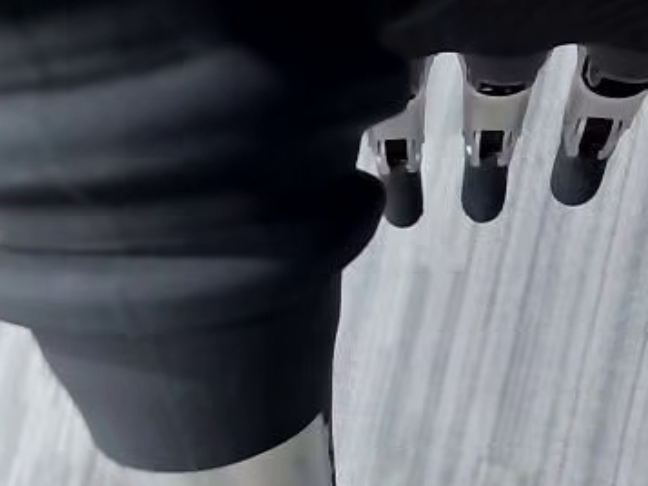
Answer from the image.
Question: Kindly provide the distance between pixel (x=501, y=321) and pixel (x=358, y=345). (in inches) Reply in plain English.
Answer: As the crow flies, pixel (x=501, y=321) to pixel (x=358, y=345) is 11 in.

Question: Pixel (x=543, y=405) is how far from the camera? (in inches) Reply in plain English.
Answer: The camera is separated from pixel (x=543, y=405) by 24 in.

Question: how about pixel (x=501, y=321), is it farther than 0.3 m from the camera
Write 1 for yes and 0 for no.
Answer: 1

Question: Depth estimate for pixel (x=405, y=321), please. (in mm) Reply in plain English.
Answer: The distance between the lens and pixel (x=405, y=321) is 820 mm.

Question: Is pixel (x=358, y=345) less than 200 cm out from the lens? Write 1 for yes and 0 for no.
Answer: 1

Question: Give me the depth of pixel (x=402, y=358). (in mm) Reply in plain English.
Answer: The camera is separated from pixel (x=402, y=358) by 802 mm.

